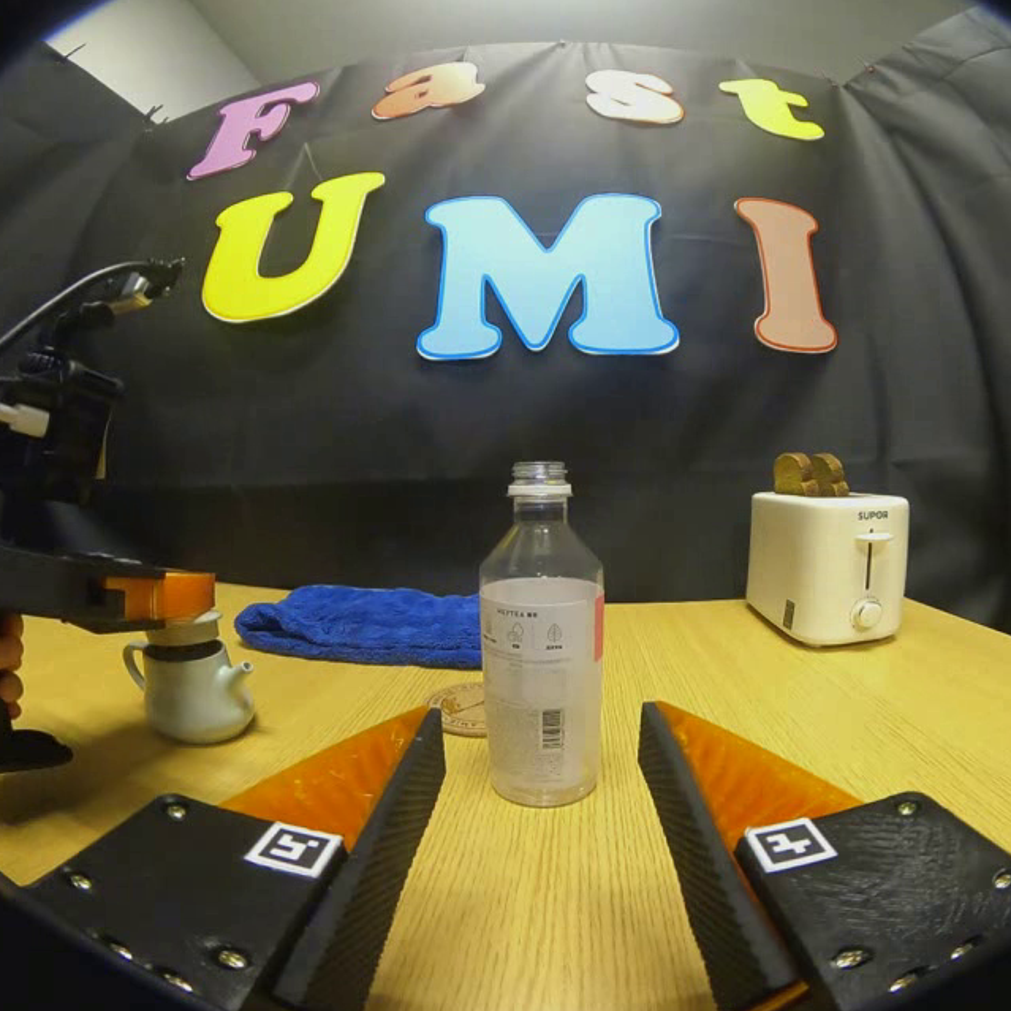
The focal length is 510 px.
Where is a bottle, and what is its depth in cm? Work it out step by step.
Position in the image: (538, 573)
Edge pixels: (481, 634), (602, 634)
Span in the image = 602 - 481 = 121 px
True span ≈ 5.2 cm
Distance = focal length * true span / span in the image = 510 * 5.2 / 121 = 21.9 cm
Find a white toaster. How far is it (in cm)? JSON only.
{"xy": [826, 552], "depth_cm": 40.9}
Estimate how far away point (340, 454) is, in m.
0.70
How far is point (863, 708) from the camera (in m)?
0.29
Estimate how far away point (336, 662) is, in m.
0.44
